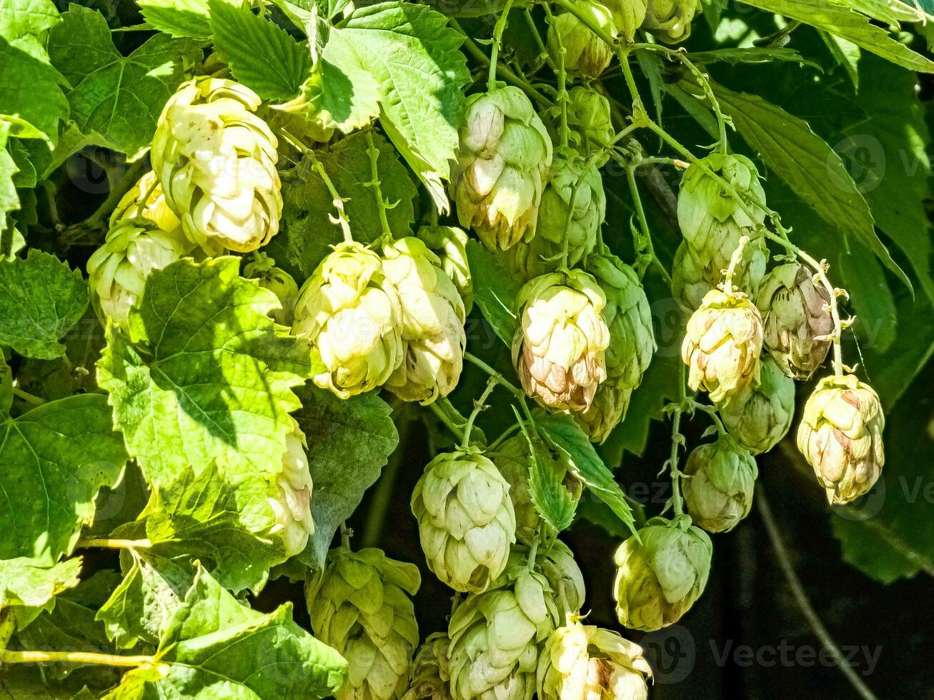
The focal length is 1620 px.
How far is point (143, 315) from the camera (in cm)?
35.1
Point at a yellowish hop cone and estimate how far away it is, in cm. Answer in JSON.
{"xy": [843, 437], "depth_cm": 42.7}
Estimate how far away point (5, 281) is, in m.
0.358
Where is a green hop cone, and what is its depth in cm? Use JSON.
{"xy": [219, 165], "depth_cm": 34.1}
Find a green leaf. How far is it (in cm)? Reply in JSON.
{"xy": [204, 376], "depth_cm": 35.5}
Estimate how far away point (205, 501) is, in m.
0.342
